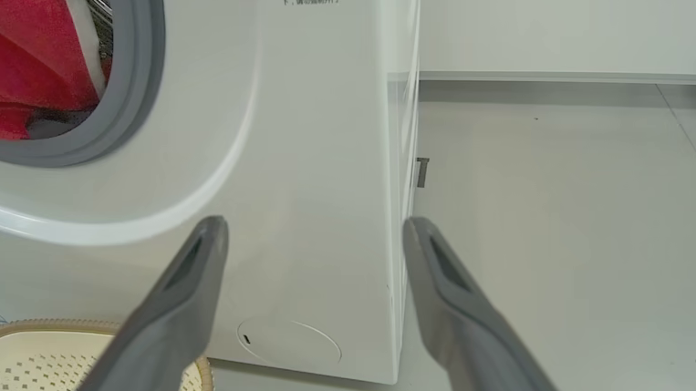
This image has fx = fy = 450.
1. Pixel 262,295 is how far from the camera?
Somewhere near 14.4 inches.
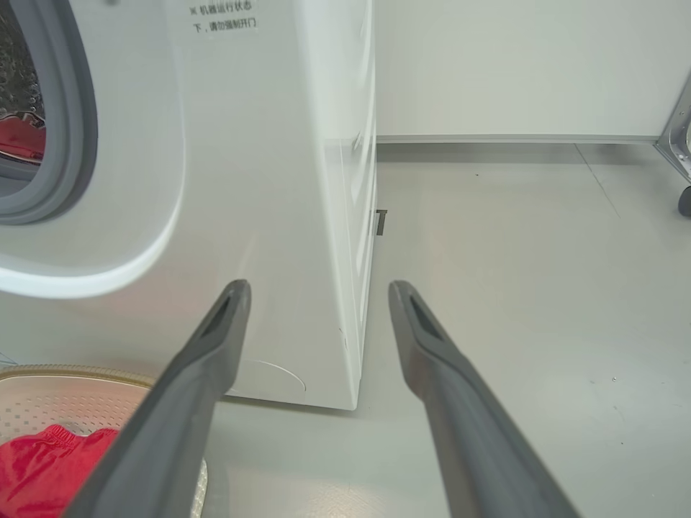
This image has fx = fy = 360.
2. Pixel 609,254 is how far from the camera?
Somewhere near 23.4 inches.
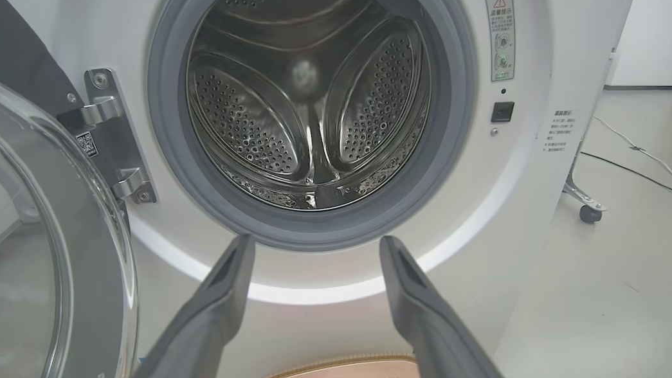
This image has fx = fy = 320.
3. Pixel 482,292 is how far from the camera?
Somewhere near 16.7 inches.
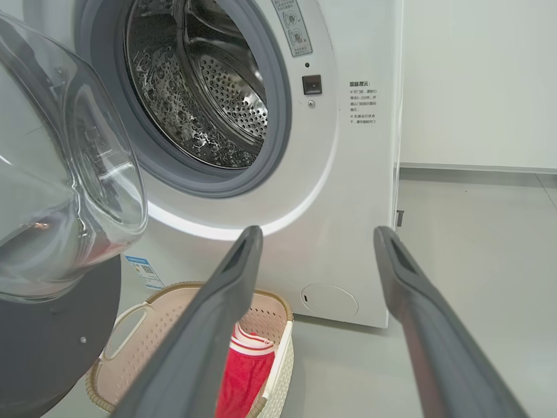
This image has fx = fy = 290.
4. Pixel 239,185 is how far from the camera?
Somewhere near 16.6 inches.
